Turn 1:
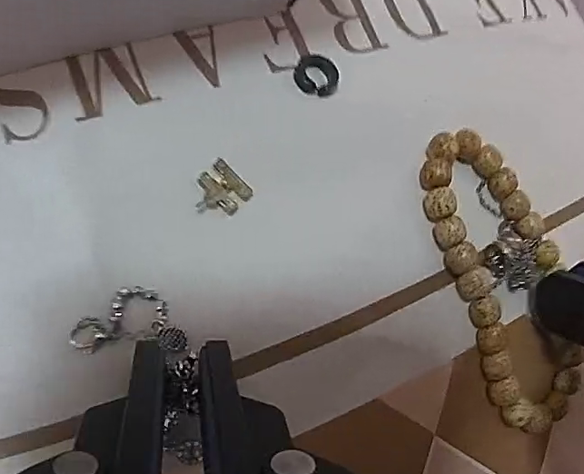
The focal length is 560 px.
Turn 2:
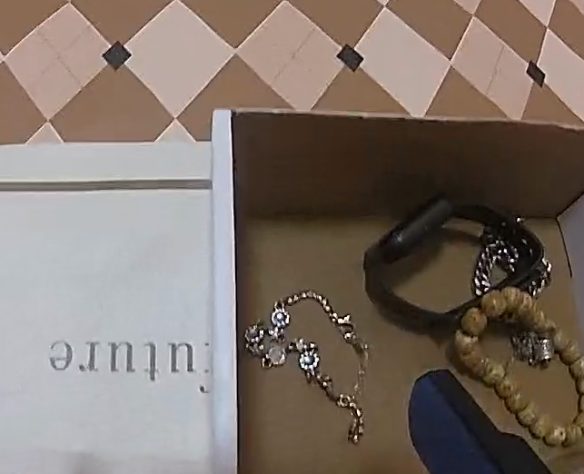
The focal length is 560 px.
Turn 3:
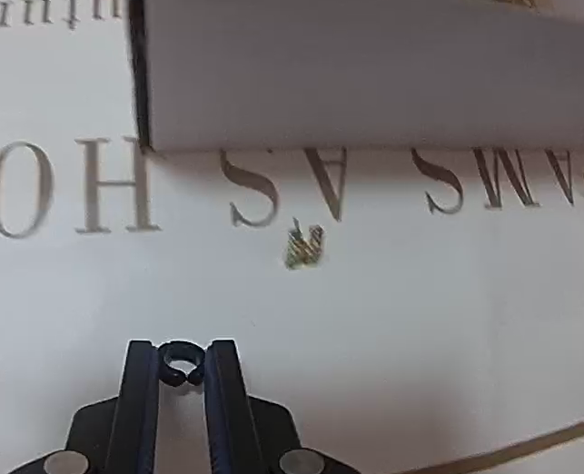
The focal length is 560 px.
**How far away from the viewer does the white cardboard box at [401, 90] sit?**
around 134 millimeters

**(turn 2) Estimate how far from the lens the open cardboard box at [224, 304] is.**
around 145 millimeters

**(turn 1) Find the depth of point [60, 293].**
around 127 millimeters

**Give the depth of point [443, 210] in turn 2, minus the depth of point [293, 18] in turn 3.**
107 millimeters

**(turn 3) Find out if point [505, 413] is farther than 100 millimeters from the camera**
yes

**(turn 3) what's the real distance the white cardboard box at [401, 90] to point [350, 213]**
around 40 millimeters

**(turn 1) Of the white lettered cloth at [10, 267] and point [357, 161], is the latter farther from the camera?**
yes

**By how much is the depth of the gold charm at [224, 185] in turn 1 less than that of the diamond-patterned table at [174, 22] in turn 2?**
129 millimeters

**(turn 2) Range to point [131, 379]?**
around 200 millimeters

